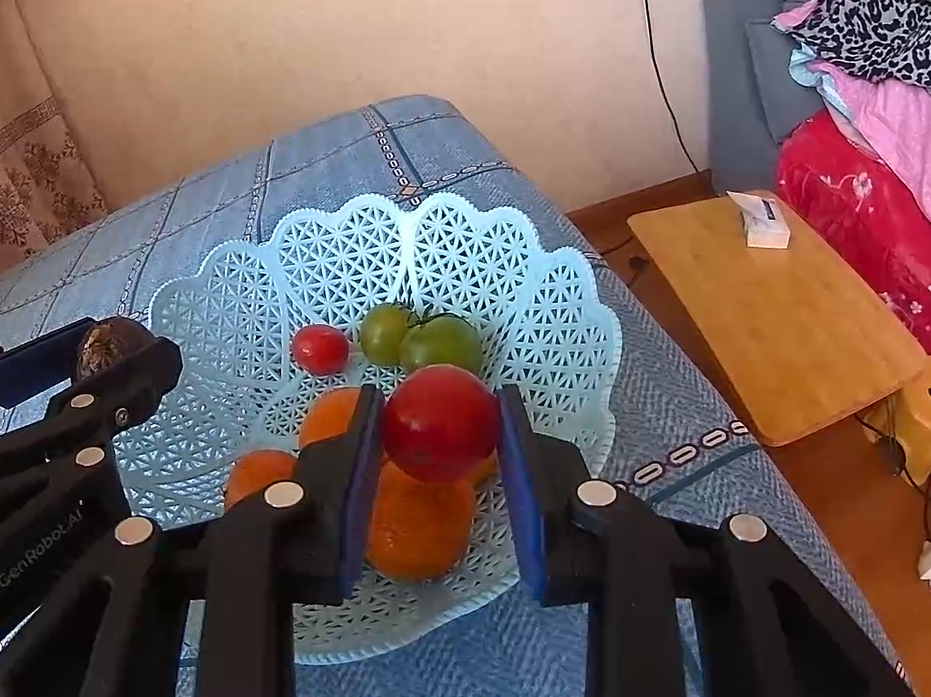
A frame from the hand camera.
**Question:** would the red tomato at (443,419) be more than 6.3 cm across
**Answer:** nope

**Question:** If I'm looking through this camera, how far away is the pale blue lattice basket? Tell me briefly.
**Answer:** Around 19.2 cm.

